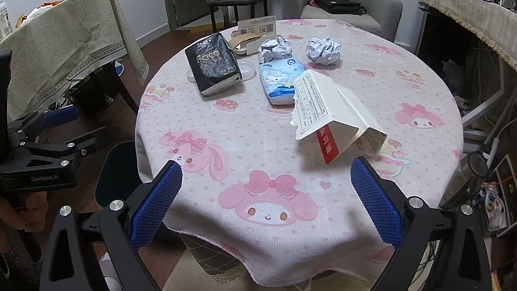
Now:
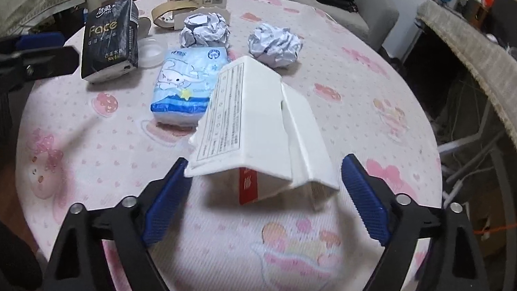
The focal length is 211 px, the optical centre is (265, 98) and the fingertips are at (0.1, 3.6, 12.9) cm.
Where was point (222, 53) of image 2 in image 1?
[296, 60]
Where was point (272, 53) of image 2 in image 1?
[325, 55]
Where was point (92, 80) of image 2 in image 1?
[206, 93]
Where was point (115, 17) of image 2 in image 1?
[215, 47]
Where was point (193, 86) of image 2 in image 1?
[290, 79]
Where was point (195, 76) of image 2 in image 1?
[286, 76]
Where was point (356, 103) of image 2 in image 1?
[385, 75]
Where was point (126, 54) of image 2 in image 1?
[236, 69]
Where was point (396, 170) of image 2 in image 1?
[422, 107]
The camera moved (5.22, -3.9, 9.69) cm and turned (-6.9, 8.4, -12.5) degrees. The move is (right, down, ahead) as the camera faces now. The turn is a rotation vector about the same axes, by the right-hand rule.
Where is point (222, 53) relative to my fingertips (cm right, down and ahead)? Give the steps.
Same point in image 1: (296, 60)
Lens distortion: small
With the camera's turn undone = (296, 60) rotated by (6.9, -8.4, 12.5) degrees = (276, 38)
Disparity in x = 276 - 222 = 54 px
Pixels from centre = 276 - 265 = 11 px
Depth = (focal length * move right - pixels from centre * move ahead) / disparity = (211 * 5.22 - 11 * 9.69) / 54 = (1101.42 - 106.59) / 54 = 994.83 / 54 = 18.4 cm
Right of the camera ≈ -3.9 cm
Down from the camera ≈ -4.1 cm
From the fingertips = (right, down, depth) - fingertips = (-3.9, -4.1, 18.4) - (0.1, 3.6, 12.9) = (-4.0, -7.7, 5.5) cm
Would the fingertips close on that exact spot? no
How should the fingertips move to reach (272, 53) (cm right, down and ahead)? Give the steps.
Same point in image 1: (325, 55)
Lens distortion: too large to triangulate
Depth by eye ≈ 18.9 cm
Right of the camera = (x - centre x) * depth / focal length = (272 - 265) * 18.9 / 211 = 0.6 cm
Down from the camera = (y - centre y) * depth / focal length = (53 - 98) * 18.9 / 211 = -4.0 cm
From the fingertips = (right, down, depth) - fingertips = (0.6, -4.0, 18.9) - (0.1, 3.6, 12.9) = (0.5, -7.6, 6.0) cm
Would the fingertips close on that exact spot? no
